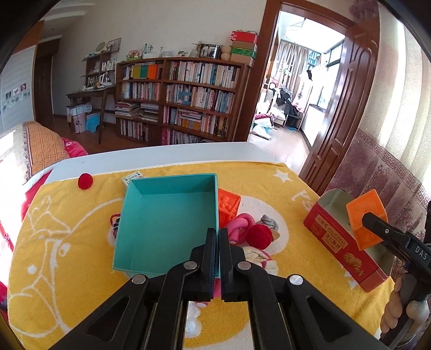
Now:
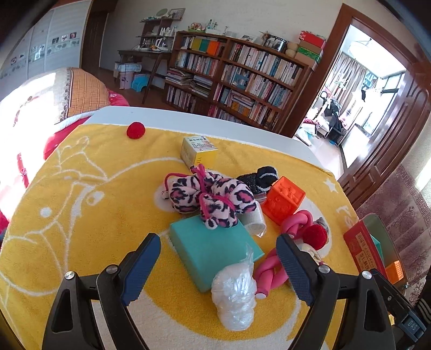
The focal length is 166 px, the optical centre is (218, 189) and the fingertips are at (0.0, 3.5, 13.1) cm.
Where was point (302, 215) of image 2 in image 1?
[240, 219]
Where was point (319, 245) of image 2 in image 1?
[262, 244]
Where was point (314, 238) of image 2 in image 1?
[255, 239]
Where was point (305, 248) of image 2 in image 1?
[246, 250]
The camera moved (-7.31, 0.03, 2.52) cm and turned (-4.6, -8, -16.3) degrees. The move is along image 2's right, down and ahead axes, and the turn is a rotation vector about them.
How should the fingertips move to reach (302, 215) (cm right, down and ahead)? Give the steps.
In image 1: (240, 219)
Lens distortion: too large to triangulate
Depth by eye: about 23.2 cm
Right of the camera: about 13.2 cm
Down from the camera: about 4.0 cm
Offset = (right, down, depth) - fingertips = (13.2, 4.0, 23.2) - (0.0, 3.5, 13.1) = (13.2, 0.5, 10.1) cm
Is that point where the fingertips would close? no
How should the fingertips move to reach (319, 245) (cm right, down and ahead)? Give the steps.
In image 1: (262, 244)
Lens distortion: too large to triangulate
Depth by eye: about 20.7 cm
Right of the camera: about 15.4 cm
Down from the camera: about 8.4 cm
Offset = (right, down, depth) - fingertips = (15.4, 8.4, 20.7) - (0.0, 3.5, 13.1) = (15.4, 4.9, 7.6) cm
Is that point where the fingertips would close? no
